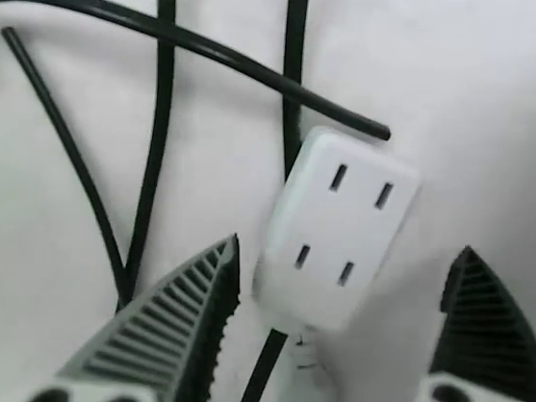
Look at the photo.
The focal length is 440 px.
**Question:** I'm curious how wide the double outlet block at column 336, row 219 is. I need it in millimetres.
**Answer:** 34 mm

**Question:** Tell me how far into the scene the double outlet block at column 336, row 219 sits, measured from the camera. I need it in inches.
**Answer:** 4.8 in

